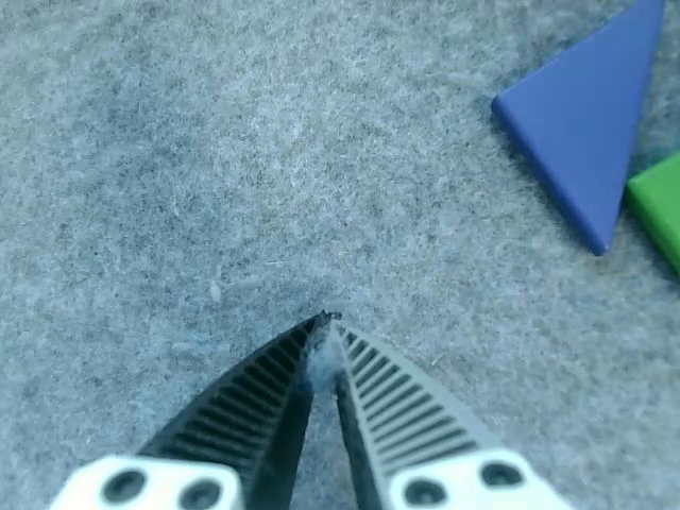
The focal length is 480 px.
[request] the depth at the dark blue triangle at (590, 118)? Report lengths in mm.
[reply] 111
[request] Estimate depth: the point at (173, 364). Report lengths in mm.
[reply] 142
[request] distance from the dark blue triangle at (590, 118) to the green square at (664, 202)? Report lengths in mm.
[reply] 25
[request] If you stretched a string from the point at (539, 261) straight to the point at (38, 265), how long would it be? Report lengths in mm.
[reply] 151
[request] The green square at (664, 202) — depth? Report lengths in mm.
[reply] 105
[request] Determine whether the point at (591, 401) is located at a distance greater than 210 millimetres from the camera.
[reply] no
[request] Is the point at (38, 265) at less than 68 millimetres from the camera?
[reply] no
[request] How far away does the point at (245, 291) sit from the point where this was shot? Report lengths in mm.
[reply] 138
